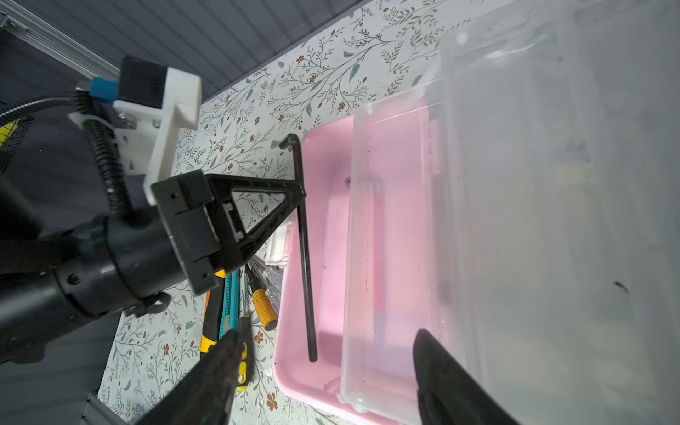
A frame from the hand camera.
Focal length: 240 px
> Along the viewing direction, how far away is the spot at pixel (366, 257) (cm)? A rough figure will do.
Approx. 21 cm.
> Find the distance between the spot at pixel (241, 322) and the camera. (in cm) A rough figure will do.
Approx. 35 cm.
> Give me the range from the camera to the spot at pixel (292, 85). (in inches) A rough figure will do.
Approx. 19 in.
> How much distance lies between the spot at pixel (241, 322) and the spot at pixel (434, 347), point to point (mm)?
Approx. 333 mm.
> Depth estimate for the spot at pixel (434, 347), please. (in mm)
Approx. 80 mm.
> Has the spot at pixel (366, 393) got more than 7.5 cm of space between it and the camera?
Yes.
